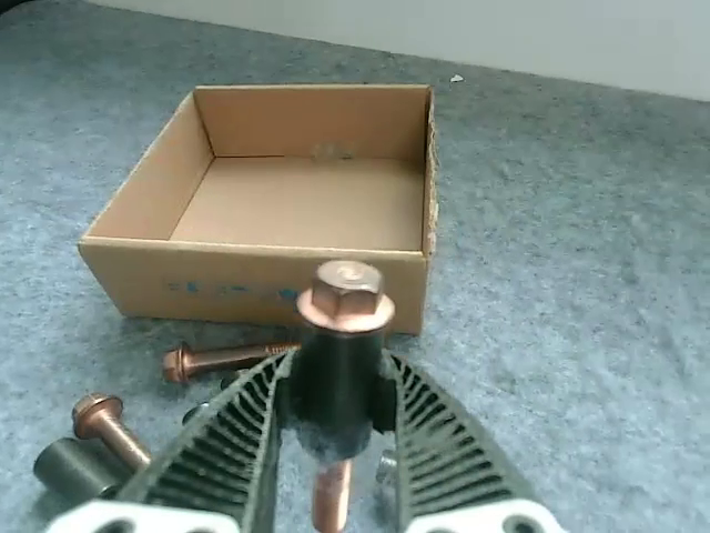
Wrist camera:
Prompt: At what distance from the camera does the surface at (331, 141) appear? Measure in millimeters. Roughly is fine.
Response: 339

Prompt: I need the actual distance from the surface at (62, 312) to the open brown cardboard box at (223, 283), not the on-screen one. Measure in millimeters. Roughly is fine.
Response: 105

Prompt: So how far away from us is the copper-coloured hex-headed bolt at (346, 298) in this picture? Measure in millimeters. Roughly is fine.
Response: 100

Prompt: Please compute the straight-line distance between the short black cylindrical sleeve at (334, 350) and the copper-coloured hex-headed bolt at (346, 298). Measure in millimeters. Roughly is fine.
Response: 12

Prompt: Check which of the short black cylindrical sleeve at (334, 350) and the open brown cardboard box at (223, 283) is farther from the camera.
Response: open brown cardboard box

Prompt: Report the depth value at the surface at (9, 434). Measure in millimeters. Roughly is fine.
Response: 220

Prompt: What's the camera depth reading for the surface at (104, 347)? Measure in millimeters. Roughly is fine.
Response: 251

